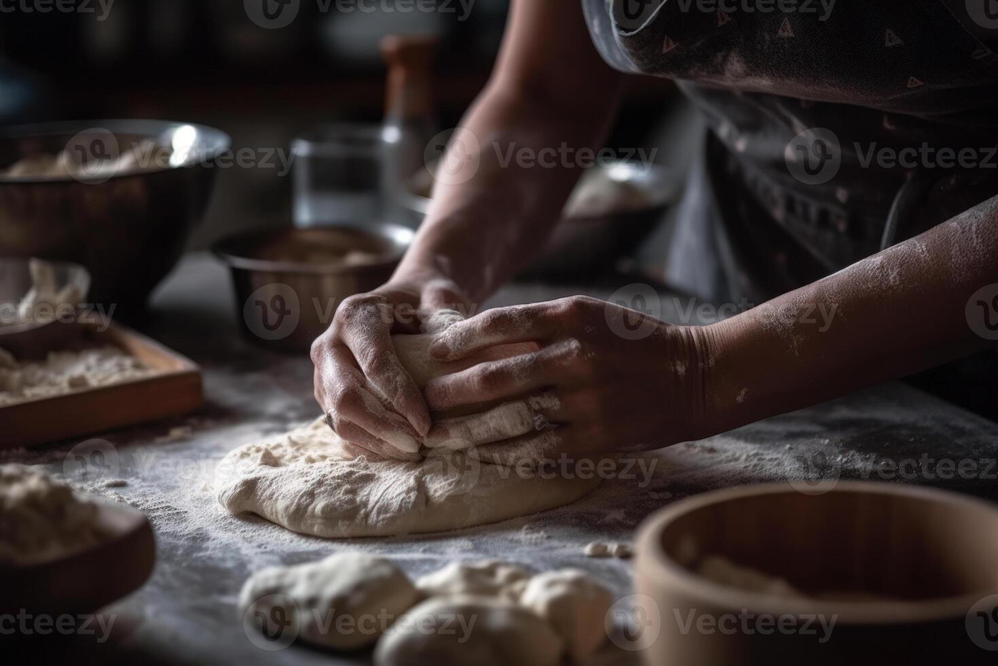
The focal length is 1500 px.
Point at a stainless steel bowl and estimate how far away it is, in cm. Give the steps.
Location: (582, 228)
Opposite edges: (408, 223), (664, 214)
Size in the image = sqrt((664 - 408)^2 + (223 - 214)^2) = 256 px
Actual size ≈ 24.6 cm
Depth = focal length * actual size / size in the image = 1500 * 24.6 / 256 = 144.1 cm
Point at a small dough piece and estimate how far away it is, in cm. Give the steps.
Location: (333, 598)
Opposite edges: (241, 596), (416, 598)
Size in the image = sqrt((416 - 241)^2 + (598 - 596)^2) = 175 px
Actual size ≈ 9.2 cm
Depth = focal length * actual size / size in the image = 1500 * 9.2 / 175 = 78.9 cm
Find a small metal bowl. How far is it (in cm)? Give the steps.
Location: (307, 276)
Opposite edges: (237, 302), (412, 235)
Size in the image = sqrt((412 - 237)^2 + (302 - 235)^2) = 187 px
Actual size ≈ 15.8 cm
Depth = focal length * actual size / size in the image = 1500 * 15.8 / 187 = 126.7 cm
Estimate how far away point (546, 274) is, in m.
1.439
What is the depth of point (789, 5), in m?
0.973
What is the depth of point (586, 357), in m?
0.911
